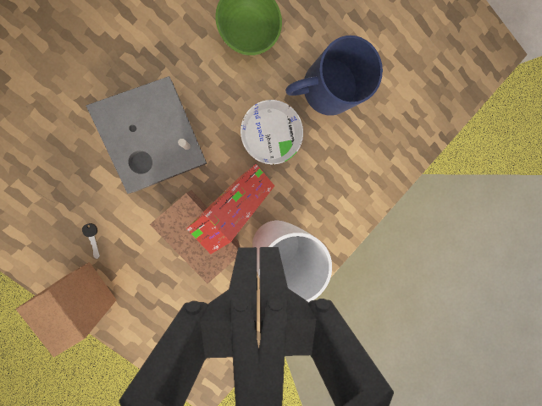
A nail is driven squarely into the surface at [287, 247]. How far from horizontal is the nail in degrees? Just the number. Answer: 90
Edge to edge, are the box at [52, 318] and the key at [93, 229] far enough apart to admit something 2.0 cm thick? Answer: No
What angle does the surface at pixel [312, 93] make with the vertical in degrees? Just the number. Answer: 0
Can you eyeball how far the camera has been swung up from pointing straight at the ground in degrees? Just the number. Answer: 11
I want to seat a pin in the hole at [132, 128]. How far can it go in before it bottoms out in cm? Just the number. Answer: 0.7
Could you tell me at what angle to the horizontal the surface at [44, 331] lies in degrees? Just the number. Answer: 0
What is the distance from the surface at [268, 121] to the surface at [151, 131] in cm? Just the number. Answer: 15.9
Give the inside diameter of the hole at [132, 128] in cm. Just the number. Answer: 0.9
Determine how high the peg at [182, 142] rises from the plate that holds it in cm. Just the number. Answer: 5.2
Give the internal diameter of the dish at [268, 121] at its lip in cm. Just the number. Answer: 8.4
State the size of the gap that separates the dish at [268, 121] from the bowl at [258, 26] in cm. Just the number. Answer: 5.9
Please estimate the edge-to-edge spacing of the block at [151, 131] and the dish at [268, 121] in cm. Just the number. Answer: 5.6
